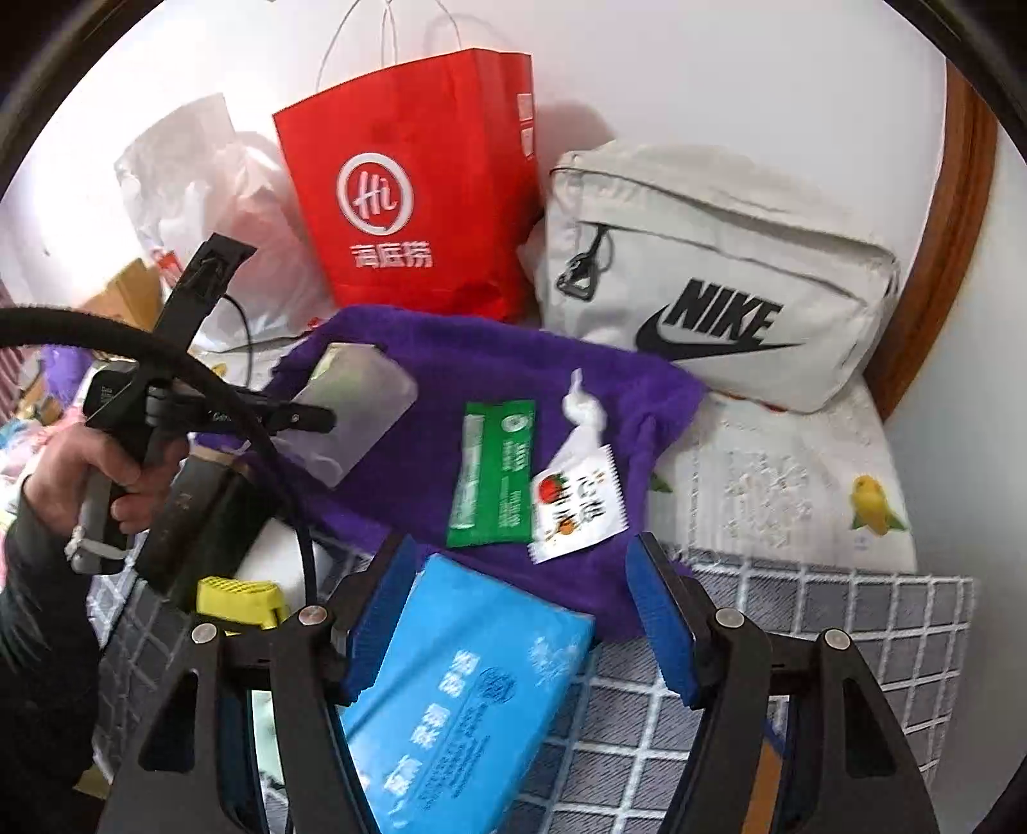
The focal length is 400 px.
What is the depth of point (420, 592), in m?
0.177
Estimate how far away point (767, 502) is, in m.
0.253
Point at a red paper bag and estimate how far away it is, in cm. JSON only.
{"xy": [416, 191], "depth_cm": 27.8}
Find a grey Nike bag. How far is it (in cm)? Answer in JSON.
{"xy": [705, 276], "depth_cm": 25.9}
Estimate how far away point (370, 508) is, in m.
0.264
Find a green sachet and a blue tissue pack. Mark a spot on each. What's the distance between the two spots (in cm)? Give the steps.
Green sachet: pixel (494, 476), depth ≈ 27.3 cm
Blue tissue pack: pixel (461, 700), depth ≈ 14.1 cm
Offset across the image ≈ 8.6 cm
Depth offset = 27.3 − 14.1 = 13.2 cm
Distance = √(offset across the image² + depth offset²) = √(8.6² + 13.2²) = 15.8 cm
